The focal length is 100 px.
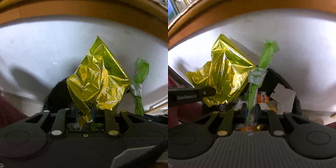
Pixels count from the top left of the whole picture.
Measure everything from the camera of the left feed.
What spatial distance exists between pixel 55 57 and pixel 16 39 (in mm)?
138

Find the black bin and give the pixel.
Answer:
(58,98)

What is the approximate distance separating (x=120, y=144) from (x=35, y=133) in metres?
0.056

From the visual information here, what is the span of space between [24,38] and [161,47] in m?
0.374

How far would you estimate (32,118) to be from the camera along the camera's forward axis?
0.249ft

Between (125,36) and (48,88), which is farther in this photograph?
(48,88)

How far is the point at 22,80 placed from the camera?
40.2cm

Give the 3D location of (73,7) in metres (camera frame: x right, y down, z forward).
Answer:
(-0.019, -0.127, 0.123)

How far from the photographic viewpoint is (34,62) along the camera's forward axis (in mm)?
291

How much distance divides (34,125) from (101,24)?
0.203 meters

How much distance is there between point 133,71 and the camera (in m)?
0.282

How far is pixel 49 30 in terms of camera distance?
0.630 feet

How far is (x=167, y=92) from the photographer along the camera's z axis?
14.61 inches

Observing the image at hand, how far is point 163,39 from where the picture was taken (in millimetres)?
141

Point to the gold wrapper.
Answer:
[99,82]

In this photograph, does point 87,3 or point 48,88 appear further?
point 48,88

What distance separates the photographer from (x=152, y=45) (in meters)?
0.186

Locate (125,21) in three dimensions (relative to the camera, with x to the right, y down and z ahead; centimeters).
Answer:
(7.3, -11.2, 13.5)

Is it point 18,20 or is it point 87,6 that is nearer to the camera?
point 87,6
